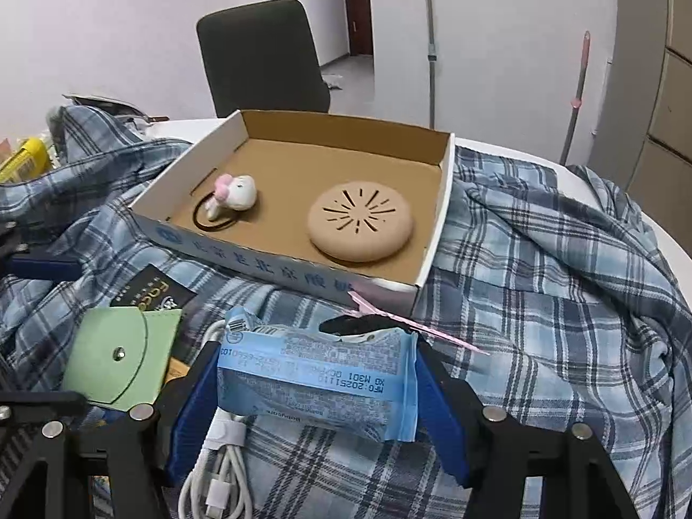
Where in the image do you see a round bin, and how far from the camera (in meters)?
I don't see a round bin.
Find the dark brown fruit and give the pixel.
I can't tell, because I don't see any dark brown fruit.
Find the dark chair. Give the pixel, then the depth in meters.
(x=262, y=60), 0.905 metres
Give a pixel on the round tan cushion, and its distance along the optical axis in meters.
(x=358, y=226), 0.239 metres
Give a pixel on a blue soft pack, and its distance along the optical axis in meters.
(x=316, y=375), 0.102 metres
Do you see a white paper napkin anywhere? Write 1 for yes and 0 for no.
0
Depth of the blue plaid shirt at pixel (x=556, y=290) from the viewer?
0.197 metres
